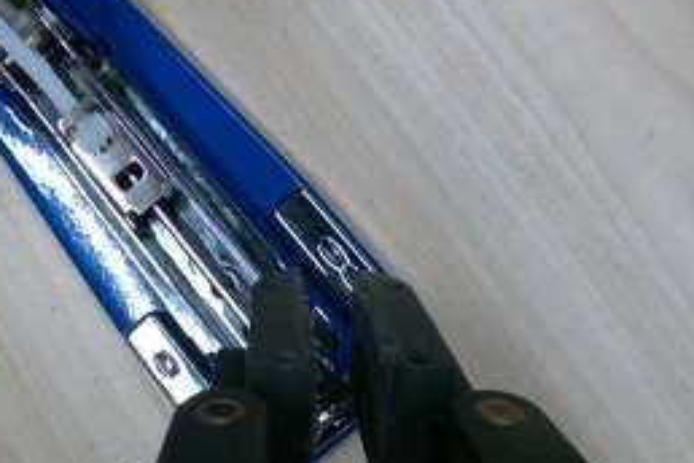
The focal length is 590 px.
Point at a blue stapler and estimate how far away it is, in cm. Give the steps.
Pixel: (178, 211)
Opposite edges: (54, 231), (224, 103)
Span in pixels = sqrt((224 - 54)^2 + (231 - 103)^2) = 213 px
Physical span ≈ 5.2 cm
Distance from the camera = focal length * physical span / span in pixels = 590 * 5.2 / 213 = 14.4 cm
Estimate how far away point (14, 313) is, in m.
0.153
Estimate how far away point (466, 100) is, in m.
0.143
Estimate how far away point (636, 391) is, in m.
0.133
